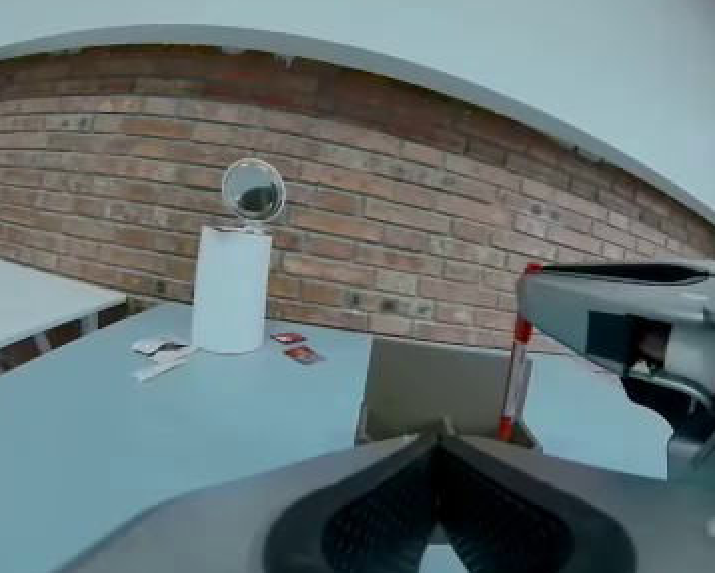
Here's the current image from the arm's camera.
### camera to the holder @ column 415, row 385 distance pls
Give it in millimetres.
256 millimetres

### Does pixel column 309, row 351 lie beyond 1000 millimetres of the camera?
no

### Is it pixel column 505, row 459 or pixel column 581, row 219 that's farther from the camera?
pixel column 581, row 219

### Quick one: depth of pixel column 167, row 135 in millimetres?
723 millimetres

